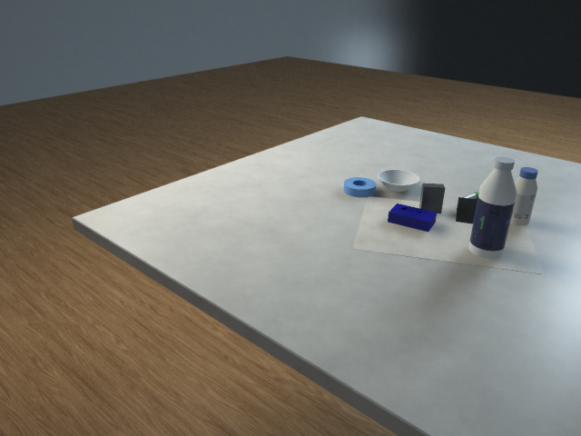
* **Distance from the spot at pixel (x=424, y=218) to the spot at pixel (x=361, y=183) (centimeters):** 21.6
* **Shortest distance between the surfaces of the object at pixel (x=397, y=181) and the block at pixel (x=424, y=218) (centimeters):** 8.6
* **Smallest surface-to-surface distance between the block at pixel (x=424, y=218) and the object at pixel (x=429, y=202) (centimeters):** 2.5
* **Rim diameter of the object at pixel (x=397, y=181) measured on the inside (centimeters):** 8.9
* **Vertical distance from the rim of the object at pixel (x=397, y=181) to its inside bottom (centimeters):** 2.4
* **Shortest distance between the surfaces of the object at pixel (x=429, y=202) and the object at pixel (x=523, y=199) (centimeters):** 12.4
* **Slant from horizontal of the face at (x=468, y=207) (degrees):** 22
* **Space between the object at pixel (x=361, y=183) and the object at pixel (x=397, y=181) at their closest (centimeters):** 1.1
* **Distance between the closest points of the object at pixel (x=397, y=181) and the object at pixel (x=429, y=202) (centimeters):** 6.6
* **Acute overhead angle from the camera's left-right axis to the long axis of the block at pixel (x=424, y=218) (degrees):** 30
